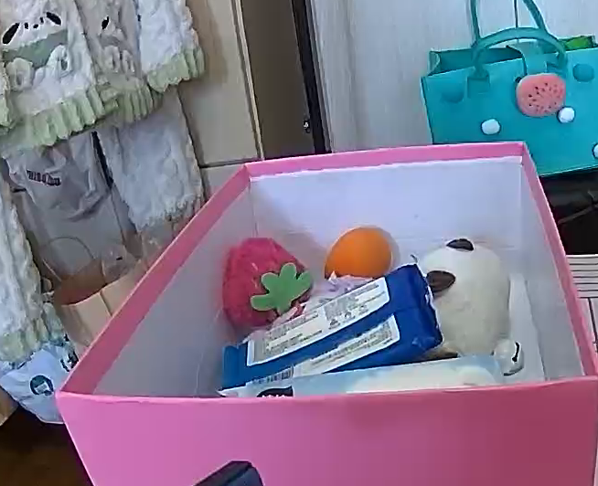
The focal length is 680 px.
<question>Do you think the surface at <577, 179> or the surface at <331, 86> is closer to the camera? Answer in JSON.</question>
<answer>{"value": "surface at <577, 179>"}</answer>
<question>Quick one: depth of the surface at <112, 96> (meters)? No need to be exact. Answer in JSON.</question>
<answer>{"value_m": 1.11}</answer>
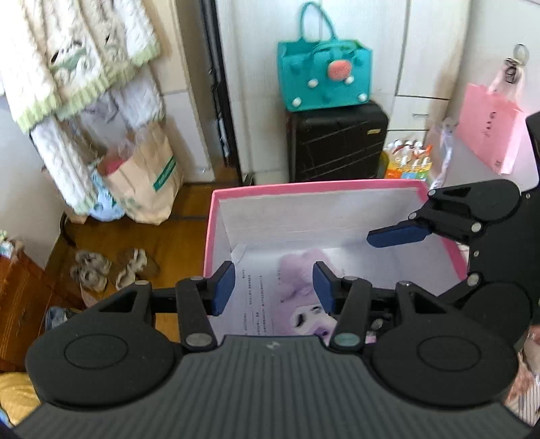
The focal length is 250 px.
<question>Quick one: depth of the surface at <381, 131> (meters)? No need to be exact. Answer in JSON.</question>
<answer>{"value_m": 0.81}</answer>
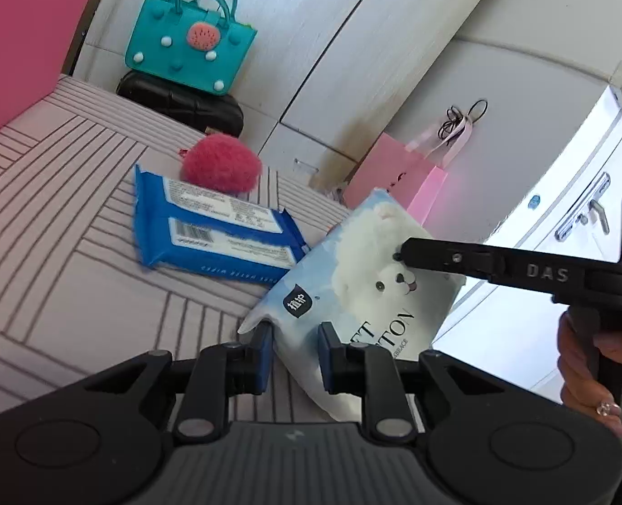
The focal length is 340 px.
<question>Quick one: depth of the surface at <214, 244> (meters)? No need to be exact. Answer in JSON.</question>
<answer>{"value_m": 0.19}</answer>
